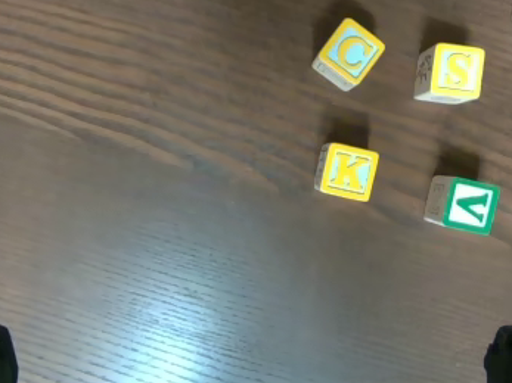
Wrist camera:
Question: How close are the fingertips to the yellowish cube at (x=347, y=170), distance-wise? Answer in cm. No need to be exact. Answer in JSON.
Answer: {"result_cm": 20}

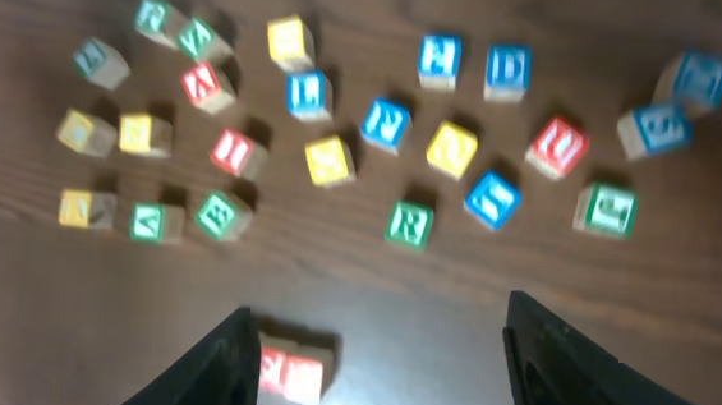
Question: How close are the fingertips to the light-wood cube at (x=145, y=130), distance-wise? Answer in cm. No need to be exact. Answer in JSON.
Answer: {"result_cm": 34}

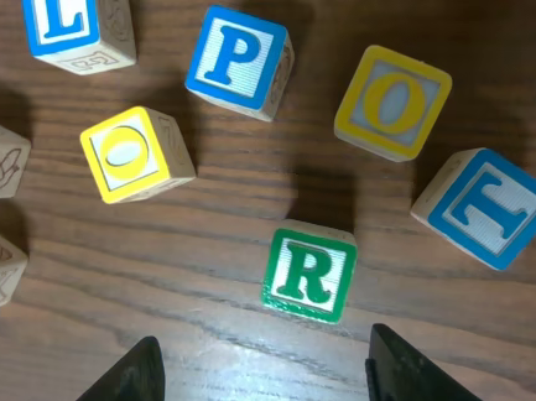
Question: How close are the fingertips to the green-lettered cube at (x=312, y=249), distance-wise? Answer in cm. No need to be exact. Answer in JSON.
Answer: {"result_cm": 6}

